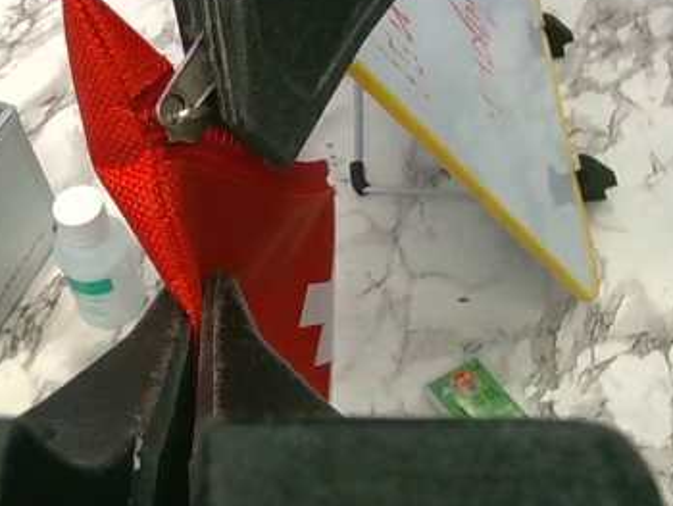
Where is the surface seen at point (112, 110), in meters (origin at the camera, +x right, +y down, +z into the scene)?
(-0.037, -0.024, 0.122)

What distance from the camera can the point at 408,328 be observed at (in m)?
0.478

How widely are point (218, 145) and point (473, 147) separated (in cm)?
27.3

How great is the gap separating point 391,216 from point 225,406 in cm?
44.8

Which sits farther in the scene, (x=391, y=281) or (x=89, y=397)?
(x=391, y=281)

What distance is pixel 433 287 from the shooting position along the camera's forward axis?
0.495m

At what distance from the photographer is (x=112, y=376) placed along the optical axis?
9.2 cm

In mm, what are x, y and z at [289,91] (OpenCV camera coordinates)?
(-8, -28, 128)

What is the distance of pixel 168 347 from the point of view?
103mm

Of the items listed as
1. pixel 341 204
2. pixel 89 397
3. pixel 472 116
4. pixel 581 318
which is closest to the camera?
pixel 89 397

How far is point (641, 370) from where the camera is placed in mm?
465

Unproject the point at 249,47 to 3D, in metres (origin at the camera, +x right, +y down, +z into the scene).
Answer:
(-0.014, -0.034, 0.121)

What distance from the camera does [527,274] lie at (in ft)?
1.648

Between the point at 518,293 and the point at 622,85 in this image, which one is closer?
the point at 518,293

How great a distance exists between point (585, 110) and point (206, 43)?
512 millimetres

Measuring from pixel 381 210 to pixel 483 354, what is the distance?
0.122 m

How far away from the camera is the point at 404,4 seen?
1.245 ft

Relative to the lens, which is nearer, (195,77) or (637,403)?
(195,77)

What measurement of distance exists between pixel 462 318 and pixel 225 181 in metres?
0.366

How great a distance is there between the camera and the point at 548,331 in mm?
479

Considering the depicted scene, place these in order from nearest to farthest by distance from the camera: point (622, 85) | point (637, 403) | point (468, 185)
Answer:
point (468, 185) → point (637, 403) → point (622, 85)

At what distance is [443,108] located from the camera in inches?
14.59

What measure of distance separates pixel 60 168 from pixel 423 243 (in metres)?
0.277
